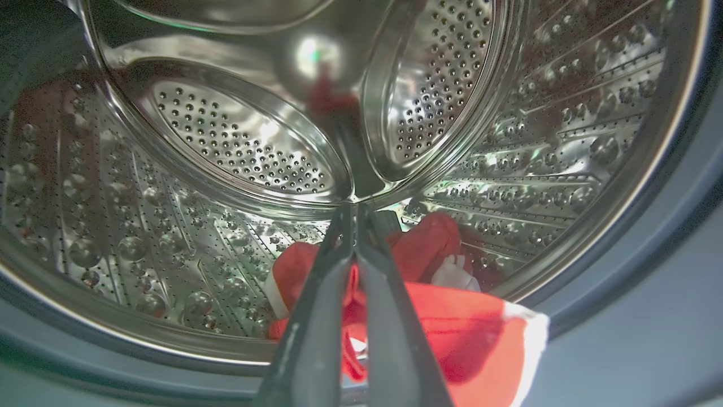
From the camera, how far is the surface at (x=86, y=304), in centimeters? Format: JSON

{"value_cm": 13.8}

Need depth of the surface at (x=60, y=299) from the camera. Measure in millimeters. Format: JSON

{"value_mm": 128}

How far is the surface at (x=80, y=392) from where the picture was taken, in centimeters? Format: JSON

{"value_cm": 12.2}

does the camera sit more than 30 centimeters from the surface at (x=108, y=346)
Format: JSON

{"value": false}

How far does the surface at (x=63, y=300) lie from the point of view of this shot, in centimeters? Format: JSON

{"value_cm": 13.0}

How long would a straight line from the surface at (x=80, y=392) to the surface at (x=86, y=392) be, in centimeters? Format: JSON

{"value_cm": 0.3}

